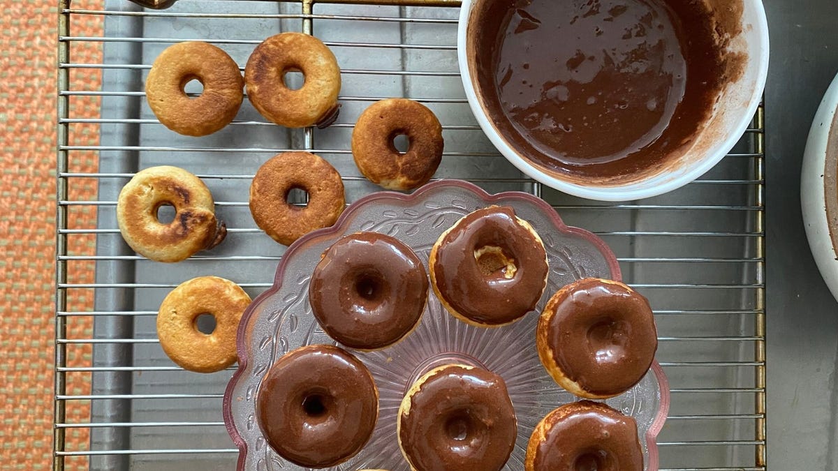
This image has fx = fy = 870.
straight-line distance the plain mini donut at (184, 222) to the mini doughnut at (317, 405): 0.132 m.
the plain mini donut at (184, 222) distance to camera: 0.496 m.
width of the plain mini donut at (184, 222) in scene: 0.054 m.
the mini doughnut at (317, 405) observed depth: 0.455 m.
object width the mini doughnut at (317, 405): 0.062 m.
